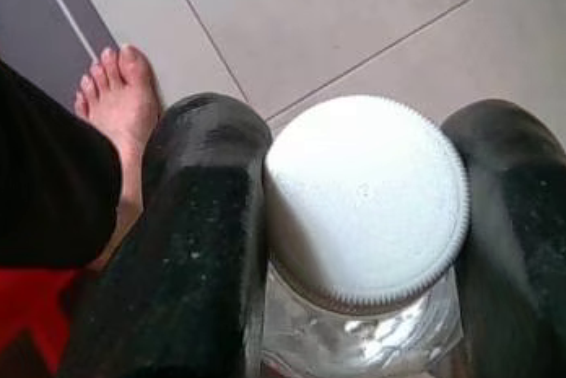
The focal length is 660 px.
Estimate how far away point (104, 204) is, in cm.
47.6
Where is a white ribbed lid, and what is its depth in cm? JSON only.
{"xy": [366, 201], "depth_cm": 8.1}
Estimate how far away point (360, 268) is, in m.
0.078
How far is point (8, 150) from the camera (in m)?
0.336
